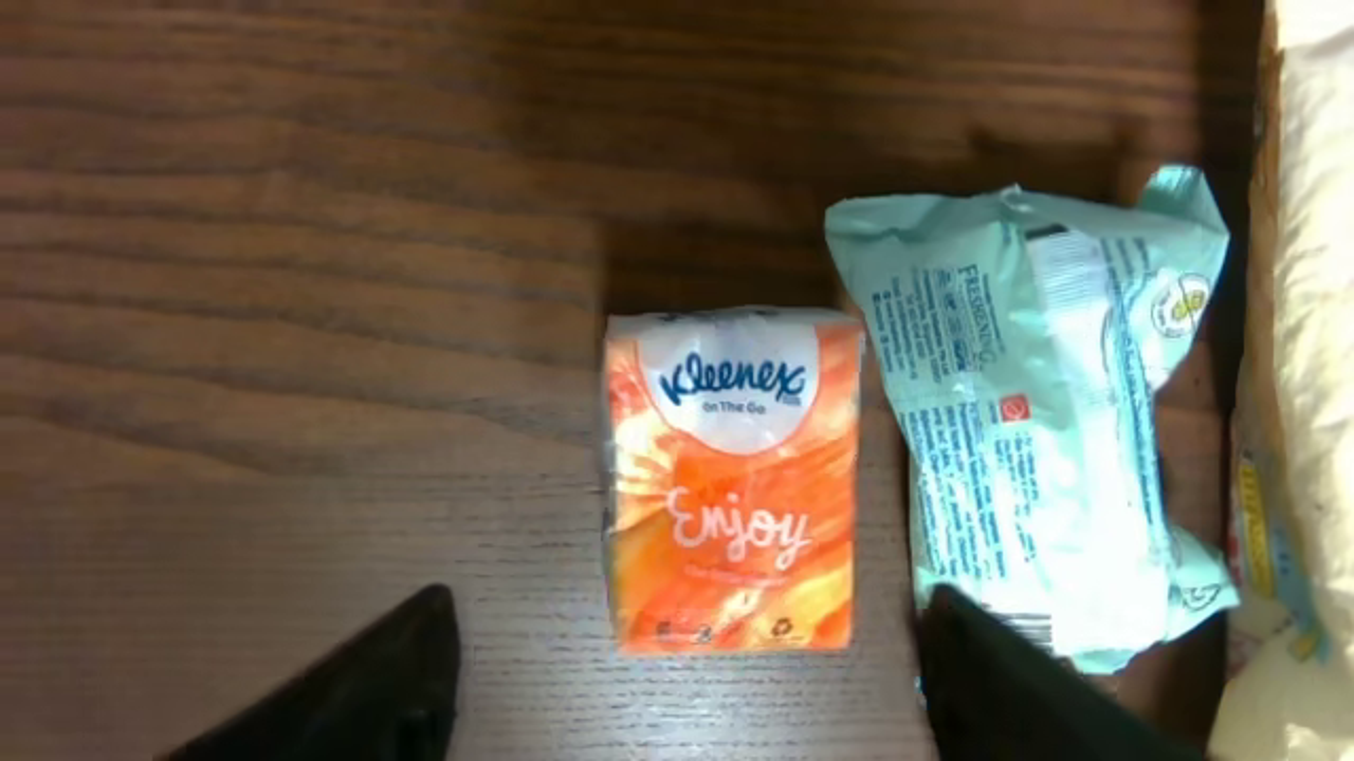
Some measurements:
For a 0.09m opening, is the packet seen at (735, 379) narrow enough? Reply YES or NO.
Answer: YES.
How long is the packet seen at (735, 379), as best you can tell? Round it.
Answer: Approx. 0.07m.
